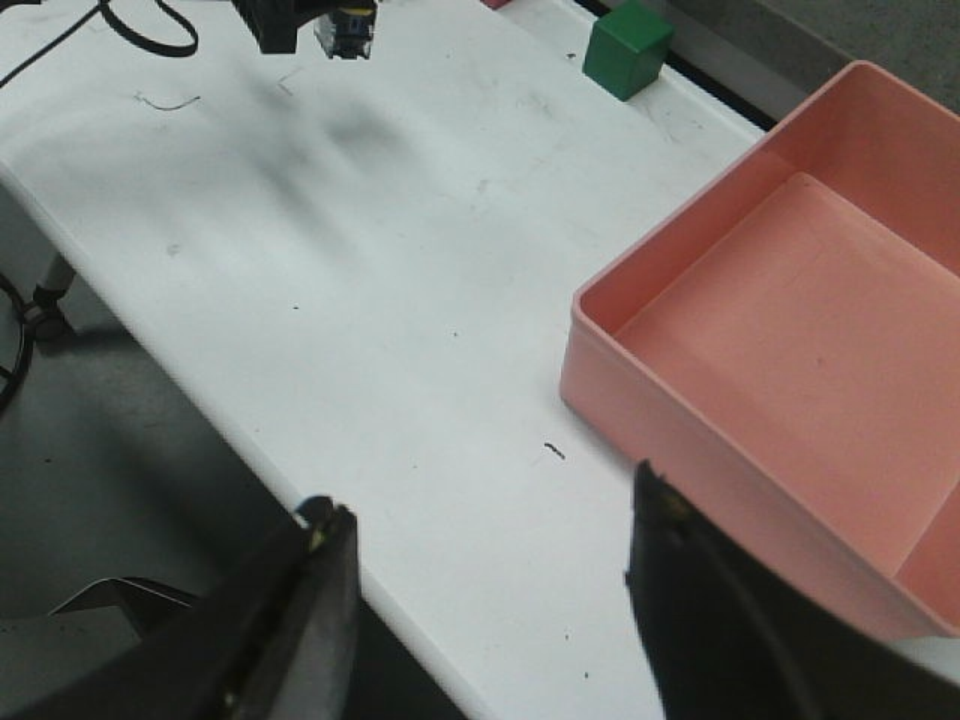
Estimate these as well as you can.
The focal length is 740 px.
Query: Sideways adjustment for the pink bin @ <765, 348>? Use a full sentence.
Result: The lateral move that lines the hand up with the pink bin @ <765, 348> is 19.1 centimetres to the right.
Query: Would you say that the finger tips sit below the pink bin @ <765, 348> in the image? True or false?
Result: True.
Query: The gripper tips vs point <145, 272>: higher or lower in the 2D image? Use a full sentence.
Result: In the 2D image, the gripper tips appear lower than point <145, 272>.
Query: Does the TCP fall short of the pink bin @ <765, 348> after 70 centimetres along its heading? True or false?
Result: False
